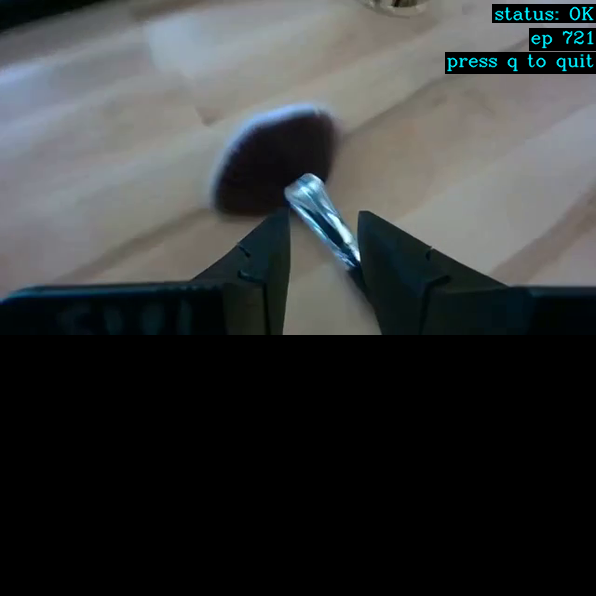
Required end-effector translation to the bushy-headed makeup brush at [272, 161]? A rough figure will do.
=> left by 2 centimetres / up by 1 centimetre / forward by 4 centimetres
